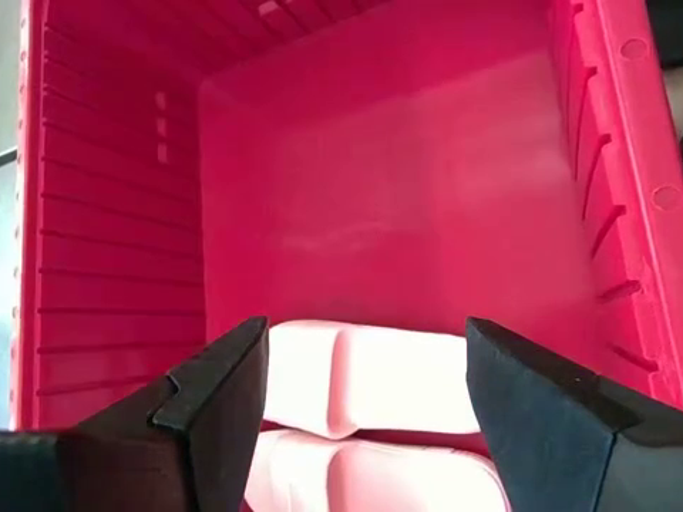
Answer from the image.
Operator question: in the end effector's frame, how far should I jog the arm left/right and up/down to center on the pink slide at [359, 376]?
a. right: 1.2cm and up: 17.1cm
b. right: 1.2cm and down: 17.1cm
b
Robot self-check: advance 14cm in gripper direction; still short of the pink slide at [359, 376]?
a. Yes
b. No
a
